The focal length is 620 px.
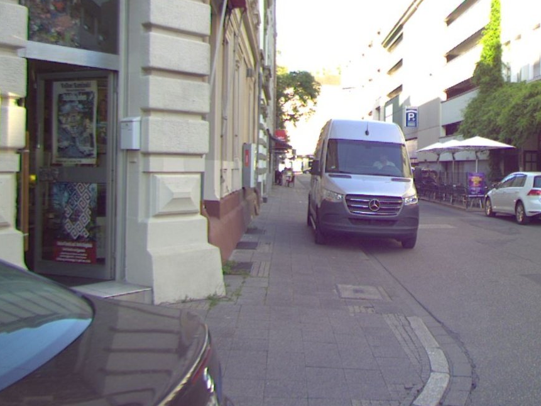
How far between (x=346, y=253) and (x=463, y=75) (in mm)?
29069

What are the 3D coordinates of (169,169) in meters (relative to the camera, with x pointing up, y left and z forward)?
(0.34, 1.01, 6.76)

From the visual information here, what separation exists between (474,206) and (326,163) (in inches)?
437

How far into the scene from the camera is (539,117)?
22.6 meters

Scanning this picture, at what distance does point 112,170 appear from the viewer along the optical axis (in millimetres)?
6841

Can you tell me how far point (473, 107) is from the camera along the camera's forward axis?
29455 millimetres

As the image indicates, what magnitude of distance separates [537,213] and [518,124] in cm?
848

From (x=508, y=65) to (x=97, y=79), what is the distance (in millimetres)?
26845

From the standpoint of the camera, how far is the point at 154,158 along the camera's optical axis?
21.7ft

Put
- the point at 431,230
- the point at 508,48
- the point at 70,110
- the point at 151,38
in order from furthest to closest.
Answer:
the point at 508,48
the point at 431,230
the point at 70,110
the point at 151,38

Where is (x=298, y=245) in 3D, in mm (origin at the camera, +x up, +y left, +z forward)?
(-737, -549, 11512)

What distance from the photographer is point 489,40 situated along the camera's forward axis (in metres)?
29.7

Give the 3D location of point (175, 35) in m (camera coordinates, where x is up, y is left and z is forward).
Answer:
(1.67, 0.95, 6.66)

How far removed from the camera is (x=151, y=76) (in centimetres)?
649

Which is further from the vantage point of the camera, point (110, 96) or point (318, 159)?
point (318, 159)

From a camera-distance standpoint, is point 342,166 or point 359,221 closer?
point 359,221

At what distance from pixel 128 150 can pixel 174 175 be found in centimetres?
53

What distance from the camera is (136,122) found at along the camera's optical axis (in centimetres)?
657

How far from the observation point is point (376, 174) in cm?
1191

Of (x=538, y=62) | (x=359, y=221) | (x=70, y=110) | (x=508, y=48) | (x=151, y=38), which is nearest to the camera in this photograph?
(x=151, y=38)

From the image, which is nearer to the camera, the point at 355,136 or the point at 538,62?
the point at 355,136

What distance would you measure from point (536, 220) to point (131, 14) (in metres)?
14.0

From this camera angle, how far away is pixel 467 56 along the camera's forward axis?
35782 mm
